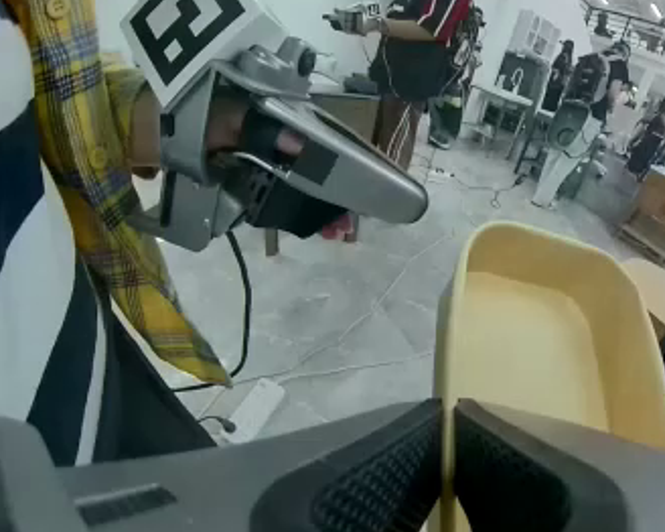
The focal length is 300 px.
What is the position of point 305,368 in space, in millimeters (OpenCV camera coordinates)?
(-107, 357, 1109)

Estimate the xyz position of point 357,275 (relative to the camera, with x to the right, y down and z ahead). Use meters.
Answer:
(0.117, 0.043, 1.490)

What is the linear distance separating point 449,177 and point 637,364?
2779 millimetres

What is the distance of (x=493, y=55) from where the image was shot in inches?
126.43

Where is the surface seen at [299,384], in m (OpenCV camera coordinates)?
(-0.126, 0.397, 1.058)

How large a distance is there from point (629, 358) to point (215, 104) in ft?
0.833

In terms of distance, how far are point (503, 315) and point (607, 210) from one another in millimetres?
3528

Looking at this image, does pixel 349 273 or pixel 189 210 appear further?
pixel 349 273

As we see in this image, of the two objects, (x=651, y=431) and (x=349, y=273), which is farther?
(x=349, y=273)

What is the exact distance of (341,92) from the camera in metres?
1.177

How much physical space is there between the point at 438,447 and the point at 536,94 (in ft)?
14.255

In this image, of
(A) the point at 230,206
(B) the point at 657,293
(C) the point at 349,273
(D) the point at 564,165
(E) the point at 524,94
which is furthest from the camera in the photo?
(E) the point at 524,94

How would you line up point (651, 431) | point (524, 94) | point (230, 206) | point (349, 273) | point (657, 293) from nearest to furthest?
point (651, 431) → point (230, 206) → point (657, 293) → point (349, 273) → point (524, 94)

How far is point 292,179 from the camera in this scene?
0.534ft

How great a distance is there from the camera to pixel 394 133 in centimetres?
157.1

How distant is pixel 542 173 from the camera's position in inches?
89.00

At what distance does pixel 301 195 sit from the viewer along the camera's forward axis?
0.199 m

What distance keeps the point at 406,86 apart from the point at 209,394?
5.052ft

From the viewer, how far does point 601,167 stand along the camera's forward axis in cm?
243.3

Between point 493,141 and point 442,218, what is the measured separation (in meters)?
2.313

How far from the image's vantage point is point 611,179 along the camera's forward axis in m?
2.435

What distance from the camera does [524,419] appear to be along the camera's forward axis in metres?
0.076
